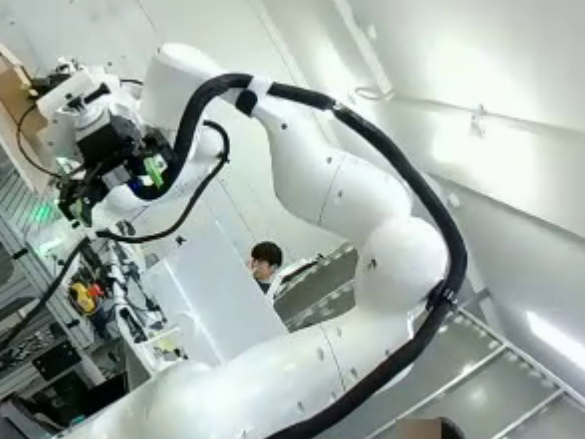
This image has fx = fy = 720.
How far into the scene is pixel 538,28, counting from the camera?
approximately 286 cm
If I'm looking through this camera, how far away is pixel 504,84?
approximately 336 cm
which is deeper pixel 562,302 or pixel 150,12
pixel 150,12
